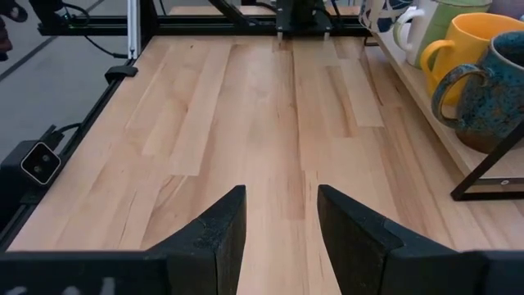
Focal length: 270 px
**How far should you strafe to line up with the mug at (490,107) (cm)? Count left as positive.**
-23.0

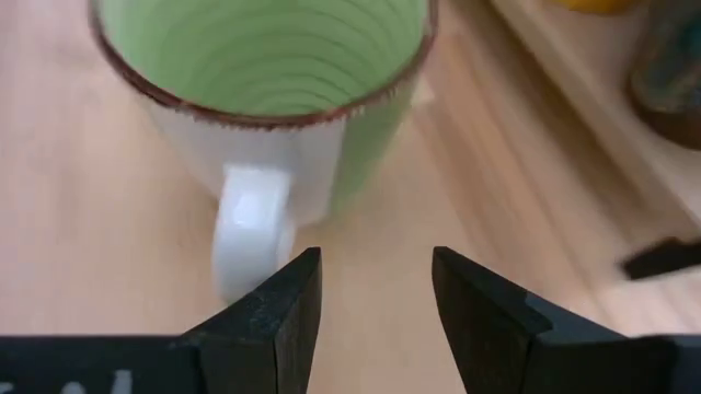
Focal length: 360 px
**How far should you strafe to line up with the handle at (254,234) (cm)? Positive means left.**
3.3

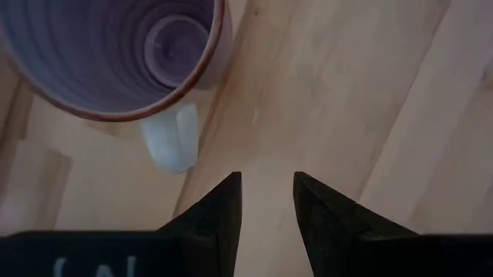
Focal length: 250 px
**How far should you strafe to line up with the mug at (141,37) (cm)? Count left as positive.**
8.8

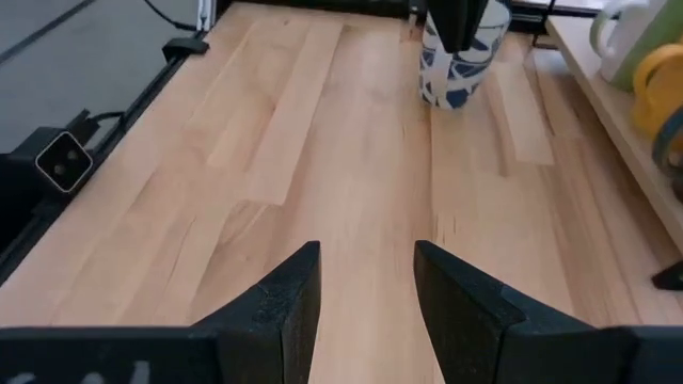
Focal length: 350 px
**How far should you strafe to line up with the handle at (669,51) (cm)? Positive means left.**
-26.3

